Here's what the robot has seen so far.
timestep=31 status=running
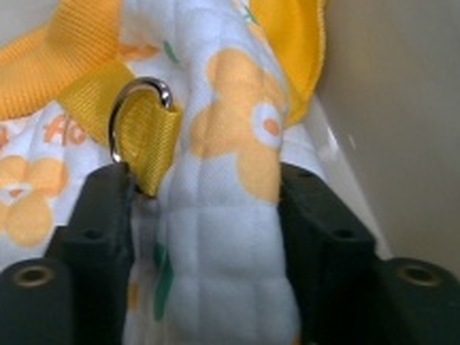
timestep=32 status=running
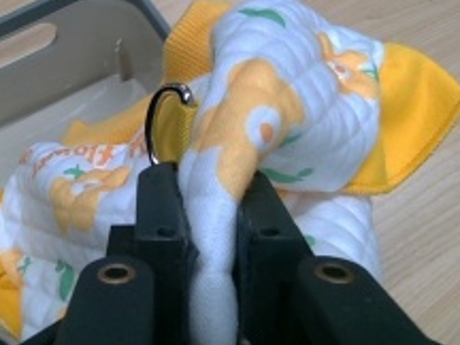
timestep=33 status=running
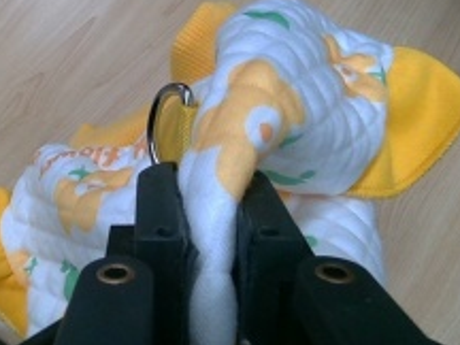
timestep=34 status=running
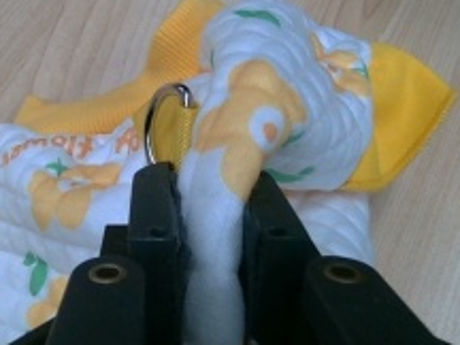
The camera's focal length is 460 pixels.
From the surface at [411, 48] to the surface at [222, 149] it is 170 millimetres.
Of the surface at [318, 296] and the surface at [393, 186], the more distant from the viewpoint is the surface at [393, 186].
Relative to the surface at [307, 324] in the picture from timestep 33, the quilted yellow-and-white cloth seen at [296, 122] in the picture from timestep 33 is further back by 40 millimetres.
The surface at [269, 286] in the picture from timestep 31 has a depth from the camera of 80 millimetres.
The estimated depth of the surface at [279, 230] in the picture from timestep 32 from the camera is 83 millimetres.
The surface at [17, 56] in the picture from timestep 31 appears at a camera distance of 143 millimetres.
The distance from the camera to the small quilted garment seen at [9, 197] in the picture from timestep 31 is 100 millimetres.
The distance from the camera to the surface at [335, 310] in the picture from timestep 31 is 78 millimetres.
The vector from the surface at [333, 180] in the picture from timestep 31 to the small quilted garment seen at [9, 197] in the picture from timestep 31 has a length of 117 millimetres.
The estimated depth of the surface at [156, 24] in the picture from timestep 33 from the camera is 398 millimetres.
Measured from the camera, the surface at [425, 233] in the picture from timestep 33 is 331 millimetres away.
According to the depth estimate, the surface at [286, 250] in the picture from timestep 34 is 80 millimetres from the camera.
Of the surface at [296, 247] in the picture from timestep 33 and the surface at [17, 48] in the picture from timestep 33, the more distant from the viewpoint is the surface at [17, 48] in the picture from timestep 33.
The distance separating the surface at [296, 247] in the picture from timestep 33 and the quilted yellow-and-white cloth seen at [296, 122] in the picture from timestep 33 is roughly 39 millimetres.
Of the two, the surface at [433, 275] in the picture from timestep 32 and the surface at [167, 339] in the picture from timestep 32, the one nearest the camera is the surface at [167, 339] in the picture from timestep 32.
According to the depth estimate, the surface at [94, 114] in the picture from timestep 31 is 102 millimetres from the camera.
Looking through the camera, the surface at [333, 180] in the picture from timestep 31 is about 178 millimetres away.
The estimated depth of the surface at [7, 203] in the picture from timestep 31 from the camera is 98 millimetres.
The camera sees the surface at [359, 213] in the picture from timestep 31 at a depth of 174 millimetres.
